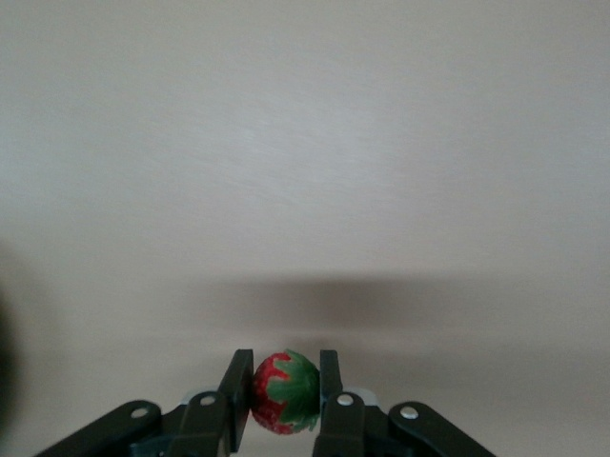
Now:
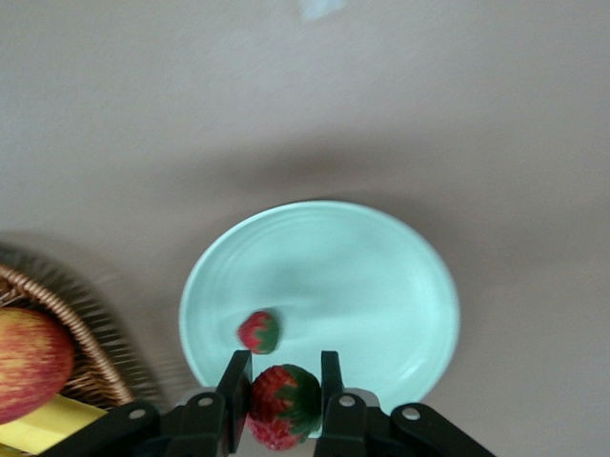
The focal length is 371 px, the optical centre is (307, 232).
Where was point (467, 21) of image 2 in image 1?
[55, 64]
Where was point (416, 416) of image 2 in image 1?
on the gripper
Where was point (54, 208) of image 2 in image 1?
out of view
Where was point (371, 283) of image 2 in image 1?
out of view
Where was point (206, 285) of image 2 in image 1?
out of view
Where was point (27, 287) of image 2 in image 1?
out of view
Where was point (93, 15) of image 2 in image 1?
out of view
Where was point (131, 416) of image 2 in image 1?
on the gripper
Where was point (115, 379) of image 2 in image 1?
out of view
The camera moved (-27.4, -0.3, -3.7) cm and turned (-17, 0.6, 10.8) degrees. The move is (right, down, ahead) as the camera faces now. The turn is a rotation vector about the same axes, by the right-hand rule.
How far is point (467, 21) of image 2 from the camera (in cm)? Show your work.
In image 1: (55, 64)
Lens distortion: small
Without the rotation = (55, 64) rotated by (17, -0.6, -10.8) degrees = (-43, -29)
Shift in x = -43 − 467 = -510 px
Pixels from centre = -43 − 307 = -350 px
Depth = (focal length × move right − pixels from centre × move ahead) / shift = (371 × (-27.4) − (-350) × (-3.7)) / (-510) = (-10165.4 − 1295) / (-510) = -11460.4 / (-510) = 22.5 cm
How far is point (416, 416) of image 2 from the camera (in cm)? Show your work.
In image 1: it moves with the camera, so can't triangulate
Estimated depth ≈ 10.6 cm
